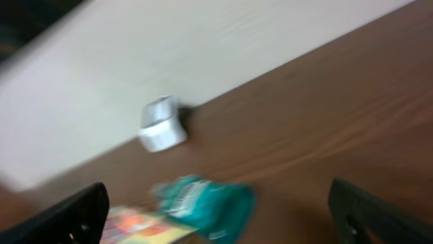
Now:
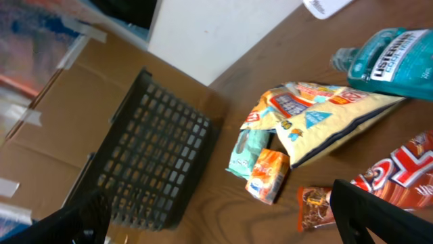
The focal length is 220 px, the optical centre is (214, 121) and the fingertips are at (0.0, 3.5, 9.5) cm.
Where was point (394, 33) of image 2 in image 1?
[187, 181]
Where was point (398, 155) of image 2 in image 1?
out of view
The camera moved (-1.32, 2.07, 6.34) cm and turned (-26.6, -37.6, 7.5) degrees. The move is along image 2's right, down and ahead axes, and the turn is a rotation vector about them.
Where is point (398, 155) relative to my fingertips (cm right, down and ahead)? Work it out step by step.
Match in image 1: out of view, so can't triangulate
Depth: about 16.6 cm
Right of the camera = (x - centre x) * depth / focal length = (398 - 214) * 16.6 / 220 = 13.9 cm
Down from the camera = (y - centre y) * depth / focal length = (155 - 121) * 16.6 / 220 = 2.6 cm
Offset = (right, down, depth) - fingertips = (13.9, 2.6, 16.6) - (0.0, 3.5, 9.5) = (13.9, -0.9, 7.1) cm
Between the fingers? no
